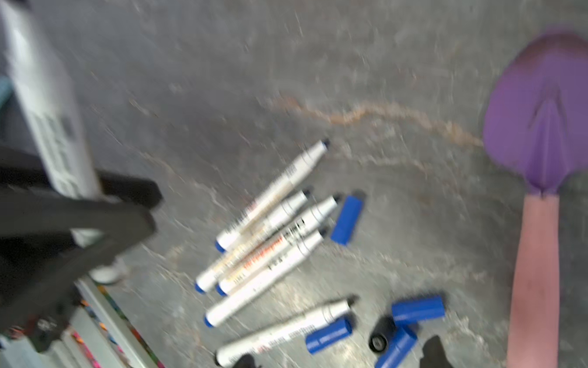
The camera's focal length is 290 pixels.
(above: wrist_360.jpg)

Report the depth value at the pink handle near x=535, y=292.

The camera is 14.1 cm from the pink handle near x=535, y=292.

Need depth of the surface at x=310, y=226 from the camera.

Its depth is about 22.5 cm.

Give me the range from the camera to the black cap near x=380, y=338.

18.7 cm.

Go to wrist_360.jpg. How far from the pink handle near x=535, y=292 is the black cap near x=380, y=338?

I get 9.8 cm.

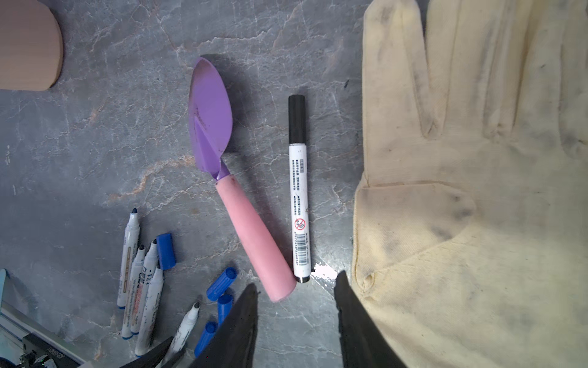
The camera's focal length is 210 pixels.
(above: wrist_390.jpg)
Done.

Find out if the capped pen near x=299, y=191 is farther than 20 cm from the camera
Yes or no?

no

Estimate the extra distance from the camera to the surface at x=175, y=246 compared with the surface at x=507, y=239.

Close to 10.8 cm.

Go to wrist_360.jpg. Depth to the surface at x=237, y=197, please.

27.2 cm, roughly.

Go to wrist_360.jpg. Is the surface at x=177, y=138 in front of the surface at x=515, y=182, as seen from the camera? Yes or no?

no

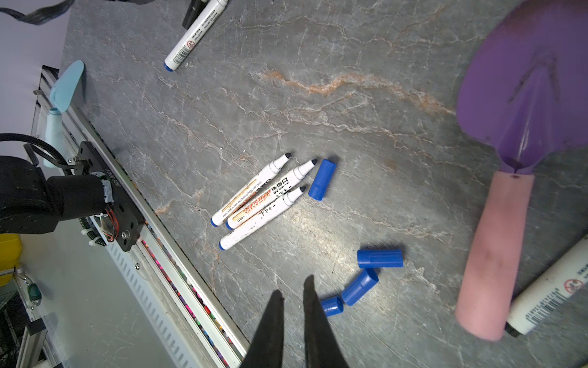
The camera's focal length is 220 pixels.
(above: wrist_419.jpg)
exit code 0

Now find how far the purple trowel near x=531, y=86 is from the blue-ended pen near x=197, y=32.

approx 30.0 cm

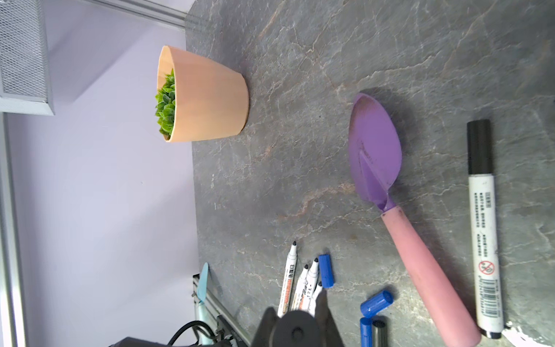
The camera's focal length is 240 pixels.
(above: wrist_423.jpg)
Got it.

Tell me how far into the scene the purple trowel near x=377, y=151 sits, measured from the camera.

Its depth is about 19.7 cm.

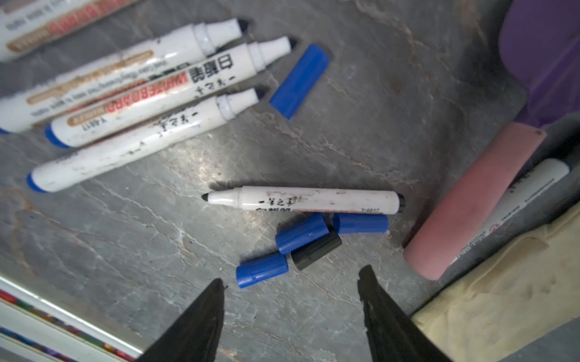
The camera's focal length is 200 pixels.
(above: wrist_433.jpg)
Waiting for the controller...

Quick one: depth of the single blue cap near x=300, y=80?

10.1 cm.

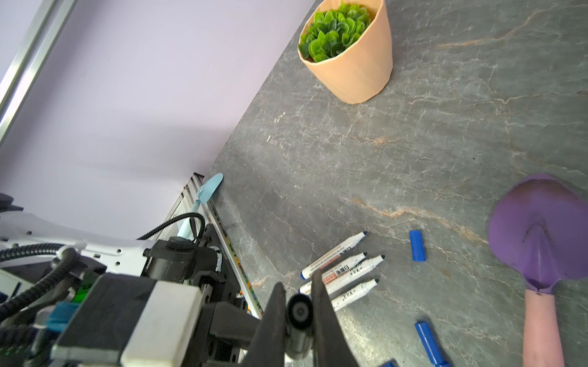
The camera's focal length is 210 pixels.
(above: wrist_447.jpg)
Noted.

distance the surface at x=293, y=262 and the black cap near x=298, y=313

Estimated: 30.2 cm.

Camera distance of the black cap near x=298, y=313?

The camera is 7.4 cm from the black cap near x=298, y=313.

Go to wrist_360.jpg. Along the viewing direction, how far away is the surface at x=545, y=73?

That's 16.3 cm.

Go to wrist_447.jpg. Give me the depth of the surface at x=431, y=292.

Its depth is about 24.0 cm.

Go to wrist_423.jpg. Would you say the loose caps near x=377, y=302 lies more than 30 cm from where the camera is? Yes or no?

no

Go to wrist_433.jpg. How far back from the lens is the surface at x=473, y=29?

Close to 11.2 cm.

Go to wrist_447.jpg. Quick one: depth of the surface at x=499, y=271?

The camera is 21.4 cm from the surface at x=499, y=271.

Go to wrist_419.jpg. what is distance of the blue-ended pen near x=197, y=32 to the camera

Estimated at 24.9 cm.

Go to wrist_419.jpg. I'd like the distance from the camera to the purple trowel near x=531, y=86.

It's about 11.9 cm away.

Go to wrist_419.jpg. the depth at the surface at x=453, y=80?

Somewhere near 15.4 cm.

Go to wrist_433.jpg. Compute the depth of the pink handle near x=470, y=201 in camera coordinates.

Somewhere near 12.0 cm.

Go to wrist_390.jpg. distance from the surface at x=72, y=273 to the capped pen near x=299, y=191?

Somewhere around 39.7 cm.

